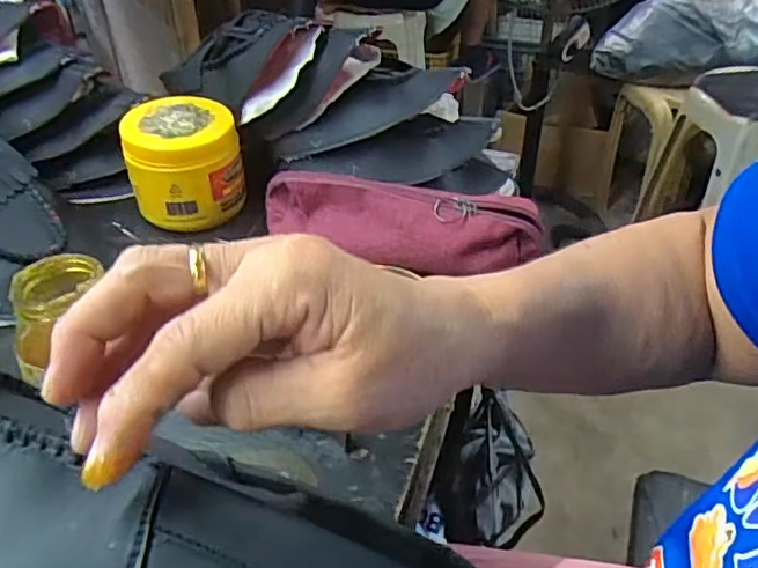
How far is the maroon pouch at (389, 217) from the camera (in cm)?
53.0
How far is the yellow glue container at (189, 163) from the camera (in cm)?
58.4
